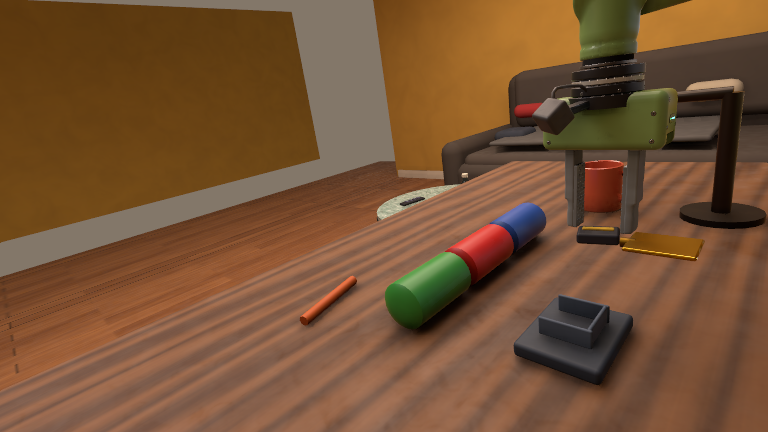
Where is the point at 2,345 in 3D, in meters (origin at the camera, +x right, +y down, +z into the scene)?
(-2.327, 0.790, 2.393)

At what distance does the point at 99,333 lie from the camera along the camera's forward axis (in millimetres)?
2357

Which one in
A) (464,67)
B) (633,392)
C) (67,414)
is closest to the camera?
(633,392)

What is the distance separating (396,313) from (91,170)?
274.37 inches

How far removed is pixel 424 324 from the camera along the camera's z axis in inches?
20.69

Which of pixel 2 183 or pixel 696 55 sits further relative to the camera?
pixel 2 183

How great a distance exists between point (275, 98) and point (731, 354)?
826.5 centimetres

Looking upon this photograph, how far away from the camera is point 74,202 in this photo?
5762 mm

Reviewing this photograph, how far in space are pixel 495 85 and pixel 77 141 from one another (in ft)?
19.24

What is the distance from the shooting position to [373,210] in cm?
407.0

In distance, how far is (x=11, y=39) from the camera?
16.818ft

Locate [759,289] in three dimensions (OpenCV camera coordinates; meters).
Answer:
(0.470, 0.092, 0.491)

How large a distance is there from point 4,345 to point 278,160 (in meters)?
5.98

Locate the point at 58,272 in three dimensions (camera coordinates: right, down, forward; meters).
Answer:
(-3.006, 0.522, 3.623)

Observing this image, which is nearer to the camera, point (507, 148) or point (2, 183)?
point (507, 148)

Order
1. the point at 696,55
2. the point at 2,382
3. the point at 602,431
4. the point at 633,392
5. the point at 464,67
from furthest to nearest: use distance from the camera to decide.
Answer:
the point at 464,67, the point at 696,55, the point at 2,382, the point at 633,392, the point at 602,431

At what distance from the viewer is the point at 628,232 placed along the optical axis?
401mm

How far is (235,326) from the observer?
1.950 ft

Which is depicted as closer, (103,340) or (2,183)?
(103,340)

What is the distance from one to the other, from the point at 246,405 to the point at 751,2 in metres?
3.90

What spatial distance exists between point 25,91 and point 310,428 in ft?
23.18

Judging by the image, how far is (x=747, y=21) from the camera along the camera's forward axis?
2.74m

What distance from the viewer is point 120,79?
6.01 m
